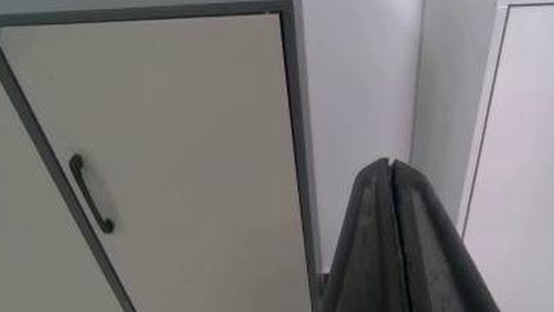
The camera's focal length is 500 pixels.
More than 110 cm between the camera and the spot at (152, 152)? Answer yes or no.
No
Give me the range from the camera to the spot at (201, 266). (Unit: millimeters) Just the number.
690
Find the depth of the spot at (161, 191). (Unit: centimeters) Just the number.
61.3
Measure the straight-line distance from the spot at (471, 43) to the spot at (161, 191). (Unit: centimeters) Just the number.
39.2
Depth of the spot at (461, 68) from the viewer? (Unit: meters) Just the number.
0.576
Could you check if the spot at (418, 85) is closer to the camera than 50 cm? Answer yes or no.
No
